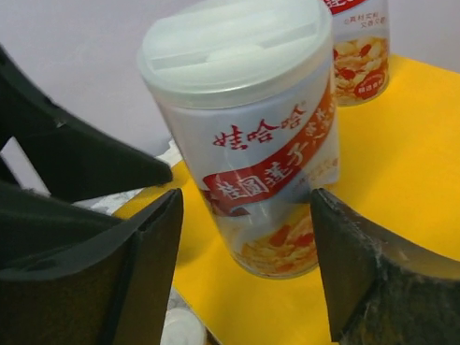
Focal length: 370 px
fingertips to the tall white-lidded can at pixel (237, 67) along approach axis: 1.2 cm
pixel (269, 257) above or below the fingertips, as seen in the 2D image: below
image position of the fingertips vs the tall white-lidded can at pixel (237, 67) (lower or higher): lower
